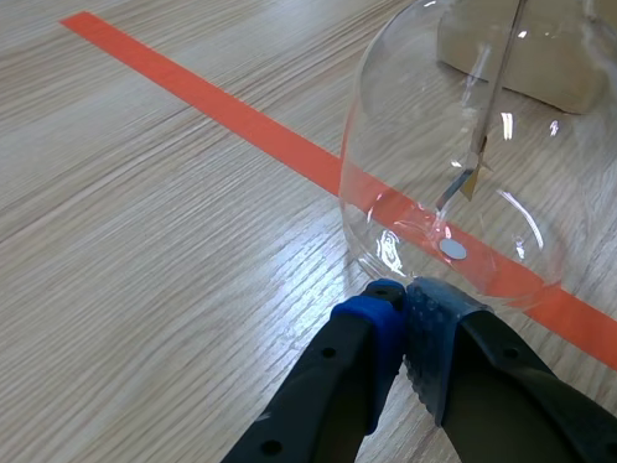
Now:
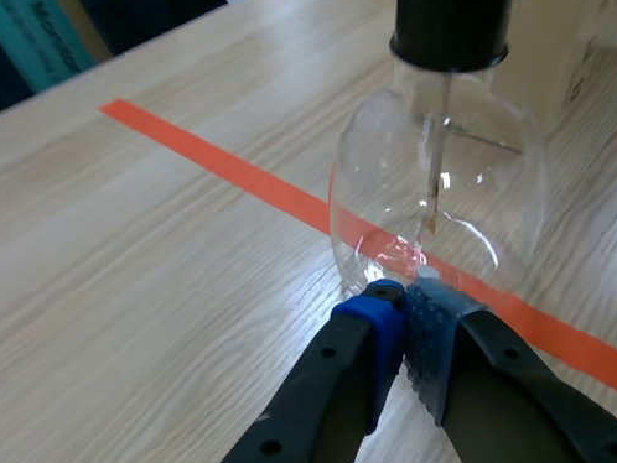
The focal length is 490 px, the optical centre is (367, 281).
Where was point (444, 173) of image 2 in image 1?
[506, 115]
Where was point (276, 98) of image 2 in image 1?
[277, 28]
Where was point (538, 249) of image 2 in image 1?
[587, 230]
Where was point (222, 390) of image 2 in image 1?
[188, 381]
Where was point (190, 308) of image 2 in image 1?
[154, 272]
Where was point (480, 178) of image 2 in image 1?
[554, 127]
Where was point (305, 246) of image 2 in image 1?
[303, 205]
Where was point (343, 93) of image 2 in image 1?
[357, 29]
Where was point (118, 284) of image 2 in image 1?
[66, 234]
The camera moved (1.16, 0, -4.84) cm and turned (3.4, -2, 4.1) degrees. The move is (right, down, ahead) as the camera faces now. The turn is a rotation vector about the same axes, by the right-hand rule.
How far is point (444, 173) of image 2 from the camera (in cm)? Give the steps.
Same point in image 1: (506, 115)
Lens distortion: small
With the camera's turn undone = (506, 115) rotated by (-3.4, 2, -4.1) degrees = (511, 135)
Disparity in x = 511 - 444 = 67 px
Pixels from centre = 511 - 367 = 144 px
Depth = (focal length * move right - pixels from centre * move ahead) / disparity = (490 * 1.16 - 144 * (-4.84)) / 67 = (568.4 - (-696.96)) / 67 = 1265.36 / 67 = 18.9 cm
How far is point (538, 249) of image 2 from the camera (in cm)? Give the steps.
Same point in image 1: (587, 230)
Lens distortion: small
With the camera's turn undone = (587, 230) rotated by (-3.4, 2, -4.1) degrees = (603, 242)
Disparity in x = 603 - 538 = 65 px
Pixels from centre = 603 - 367 = 236 px
Depth = (focal length * move right - pixels from centre * move ahead) / disparity = (490 * 1.16 - 236 * (-4.84)) / 65 = (568.4 - (-1142.24)) / 65 = 1710.64 / 65 = 26.3 cm
